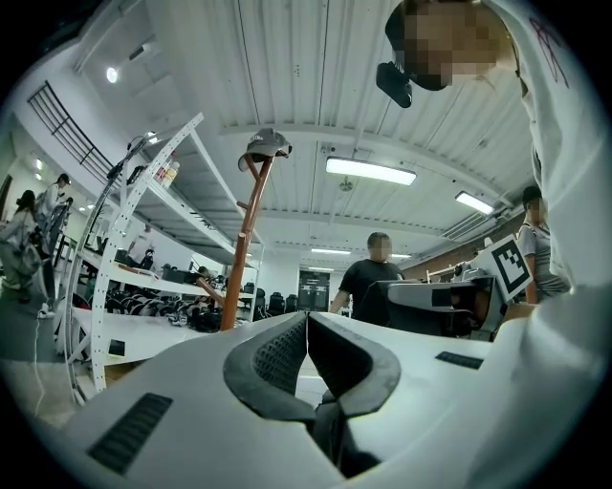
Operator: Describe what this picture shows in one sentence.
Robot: A wide-angle view past a dark gripper shows a bright indoor workspace with a cap on a brown stand, white shelving and several people.
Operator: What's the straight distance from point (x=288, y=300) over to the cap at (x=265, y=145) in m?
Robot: Approx. 5.40 m.
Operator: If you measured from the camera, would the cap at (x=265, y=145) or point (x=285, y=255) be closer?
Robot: The cap at (x=265, y=145).
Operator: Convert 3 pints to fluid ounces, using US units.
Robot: 48 US fluid ounces
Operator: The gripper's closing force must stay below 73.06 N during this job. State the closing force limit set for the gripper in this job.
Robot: The closing force must stay below 73.06 N.
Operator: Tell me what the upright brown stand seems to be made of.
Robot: It seems to be made of wood.
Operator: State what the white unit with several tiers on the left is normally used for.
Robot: It is normally used for storing items on its shelves.
